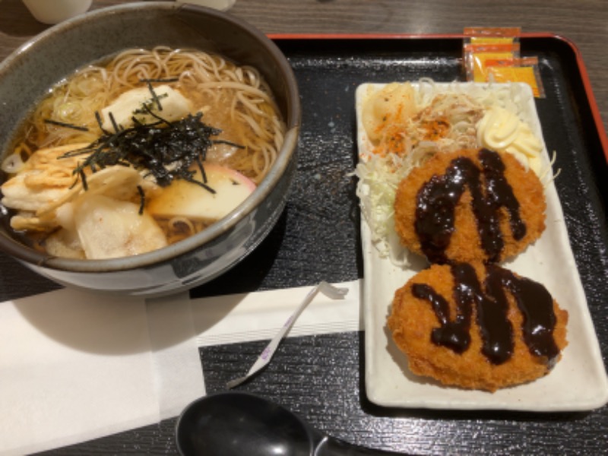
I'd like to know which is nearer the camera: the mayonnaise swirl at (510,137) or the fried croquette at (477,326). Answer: The fried croquette.
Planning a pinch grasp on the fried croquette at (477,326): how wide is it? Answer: Approx. 6.0 cm.
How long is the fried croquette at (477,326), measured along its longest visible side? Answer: Approx. 8.5 cm.
